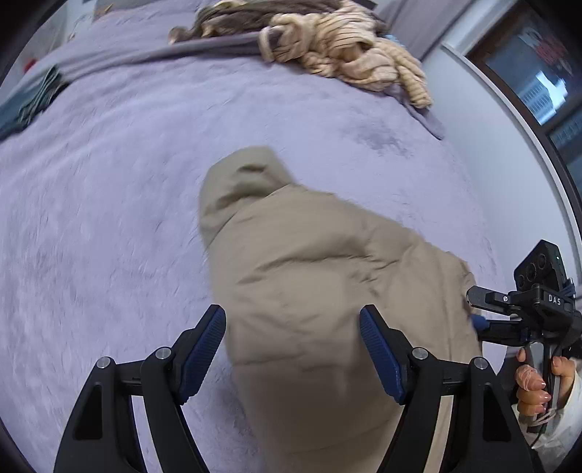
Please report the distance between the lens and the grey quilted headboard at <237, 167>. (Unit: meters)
not found
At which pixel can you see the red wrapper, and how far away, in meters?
not in this picture
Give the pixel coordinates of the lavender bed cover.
<108, 218>
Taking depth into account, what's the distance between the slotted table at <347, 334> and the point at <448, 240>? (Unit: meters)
not in view
